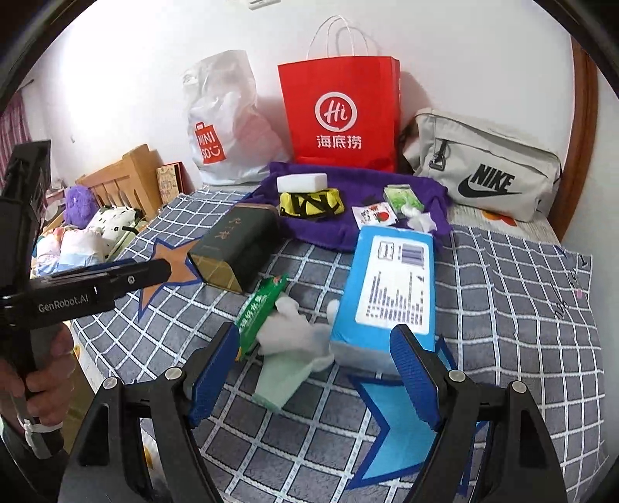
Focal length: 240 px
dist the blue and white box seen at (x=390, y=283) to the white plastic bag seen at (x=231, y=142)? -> 16.7 inches
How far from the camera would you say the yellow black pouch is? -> 15.4 inches
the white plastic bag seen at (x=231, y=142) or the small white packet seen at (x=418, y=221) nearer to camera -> The small white packet
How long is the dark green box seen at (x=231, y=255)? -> 5.7 inches
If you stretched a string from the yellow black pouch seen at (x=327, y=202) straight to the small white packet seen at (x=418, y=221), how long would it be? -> 6.2 inches
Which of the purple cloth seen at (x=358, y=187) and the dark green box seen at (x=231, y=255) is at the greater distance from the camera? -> The purple cloth
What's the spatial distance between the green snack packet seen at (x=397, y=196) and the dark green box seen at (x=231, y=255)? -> 11.0 inches
